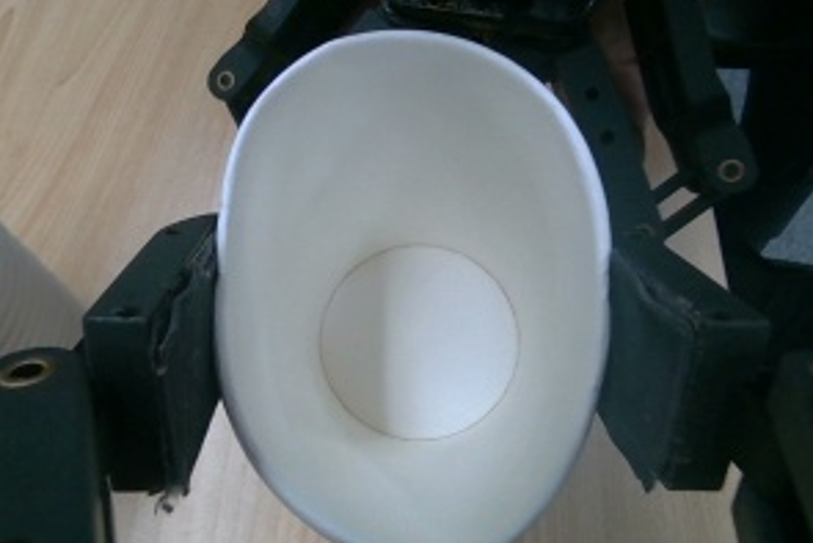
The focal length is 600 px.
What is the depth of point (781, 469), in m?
0.07
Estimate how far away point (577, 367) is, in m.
0.10
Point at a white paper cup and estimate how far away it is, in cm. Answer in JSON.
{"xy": [417, 337], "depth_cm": 14.1}
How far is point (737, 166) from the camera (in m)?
0.15
